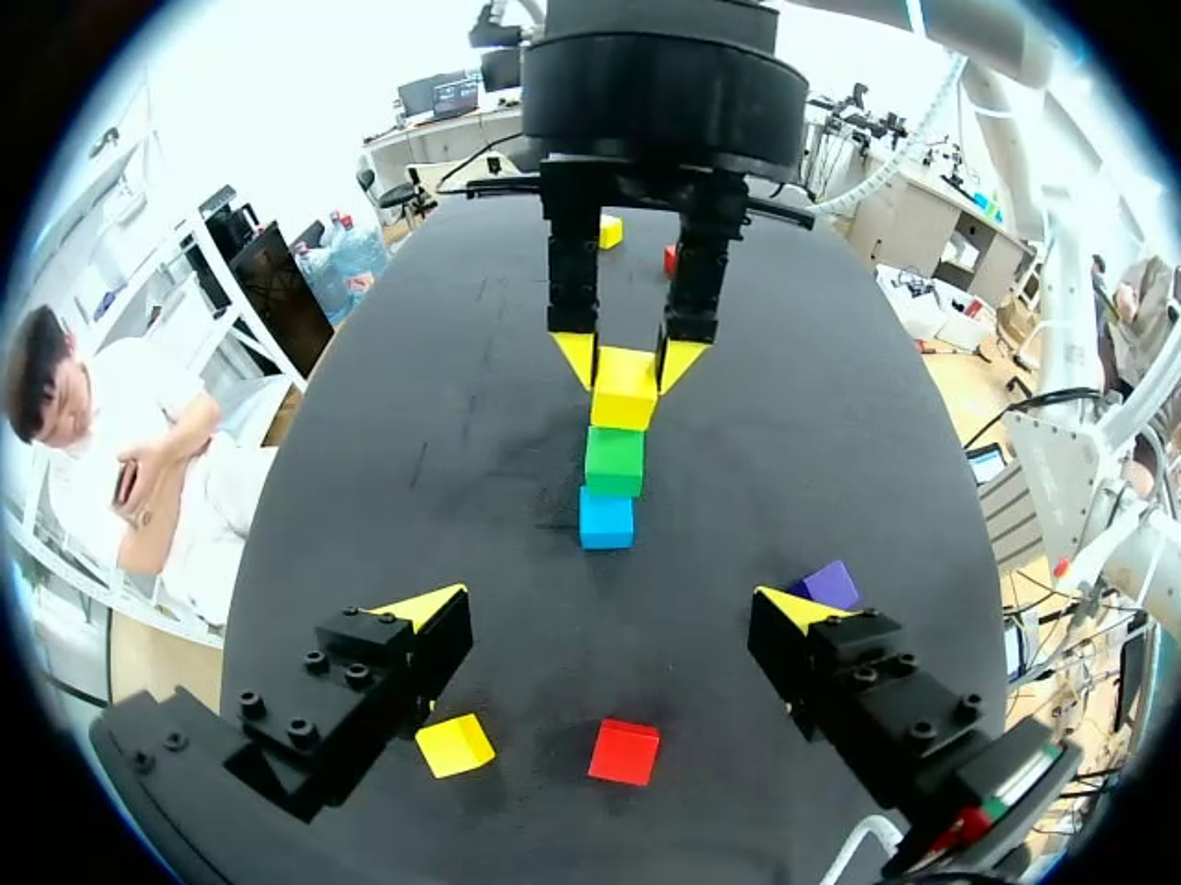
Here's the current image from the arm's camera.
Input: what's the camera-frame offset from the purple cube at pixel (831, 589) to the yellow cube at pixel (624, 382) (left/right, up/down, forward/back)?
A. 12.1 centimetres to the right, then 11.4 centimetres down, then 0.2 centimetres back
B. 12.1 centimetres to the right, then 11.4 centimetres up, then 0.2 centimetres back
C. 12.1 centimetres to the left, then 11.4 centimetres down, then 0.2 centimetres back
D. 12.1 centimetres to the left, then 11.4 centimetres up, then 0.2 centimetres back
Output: D.
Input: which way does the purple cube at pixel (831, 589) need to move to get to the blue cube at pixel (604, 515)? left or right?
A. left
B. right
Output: A.
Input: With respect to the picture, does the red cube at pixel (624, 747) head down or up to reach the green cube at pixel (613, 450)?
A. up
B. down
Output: A.
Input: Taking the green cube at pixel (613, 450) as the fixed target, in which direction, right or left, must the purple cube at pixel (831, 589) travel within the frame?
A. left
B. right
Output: A.
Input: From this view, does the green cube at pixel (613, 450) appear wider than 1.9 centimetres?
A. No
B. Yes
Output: B.
